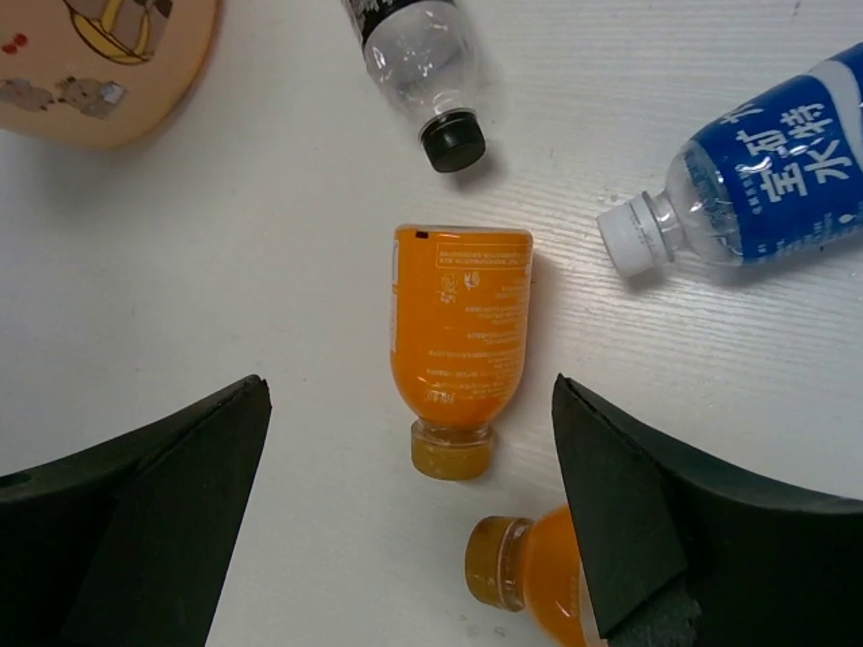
(1) From the camera's view, which side of the orange bottle near (x=460, y=279) should you push, right or left, to slide it toward the blue-labelled bottle near (x=765, y=185)?
Solution: left
(2) In a swap of the orange bottle near (x=460, y=279) and the white cap near (x=630, y=232), is the white cap near (x=630, y=232)'s trip across the image toward the left or right?
Solution: left
(3) To slide the blue-labelled bottle near (x=765, y=185) away from the white cap near (x=630, y=232), which way do I push it, right or left, from the camera's view?
Solution: right
